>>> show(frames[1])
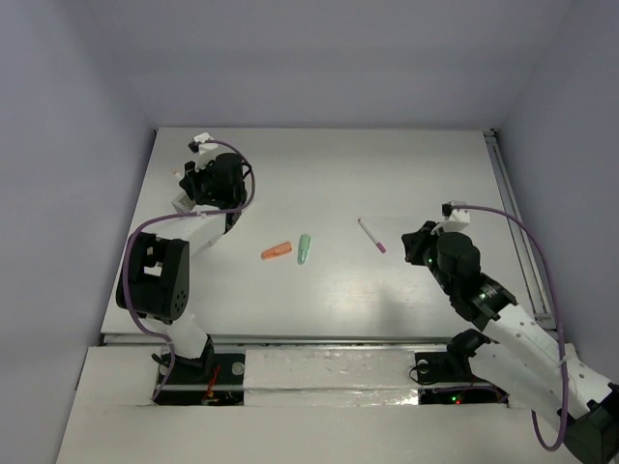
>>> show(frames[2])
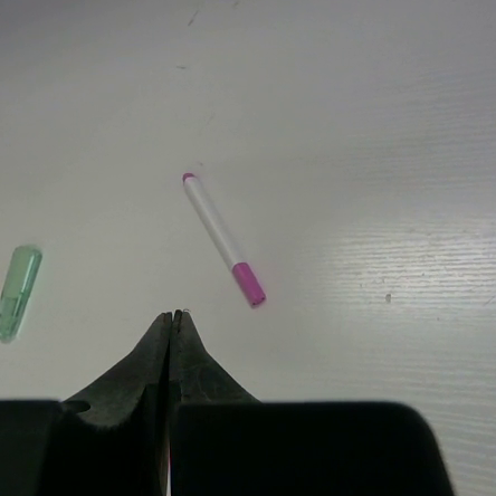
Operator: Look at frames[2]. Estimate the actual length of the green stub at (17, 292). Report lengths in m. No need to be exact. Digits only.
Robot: 0.09
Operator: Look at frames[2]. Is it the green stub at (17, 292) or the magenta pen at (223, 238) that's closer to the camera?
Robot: magenta pen
